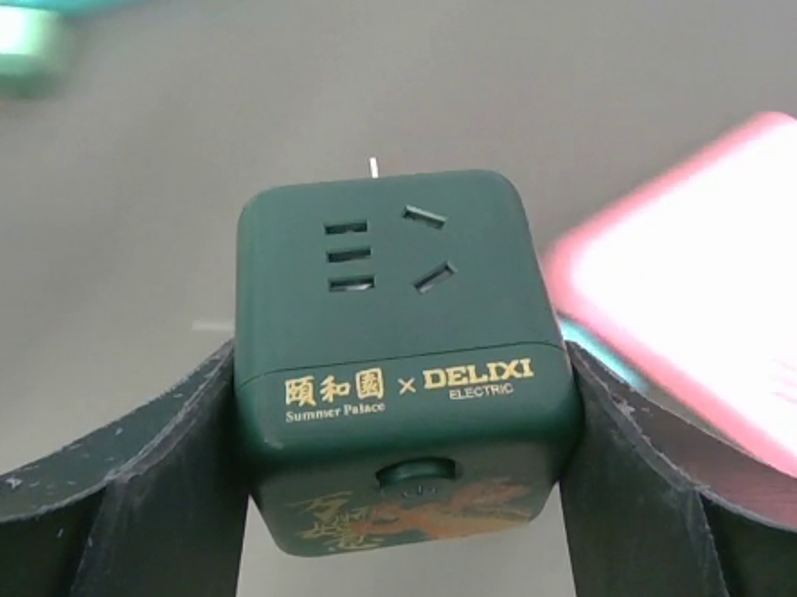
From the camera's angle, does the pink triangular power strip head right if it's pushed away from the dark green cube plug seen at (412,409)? Yes.
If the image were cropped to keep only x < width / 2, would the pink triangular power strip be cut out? Yes.
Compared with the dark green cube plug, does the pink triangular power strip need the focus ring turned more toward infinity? Yes.
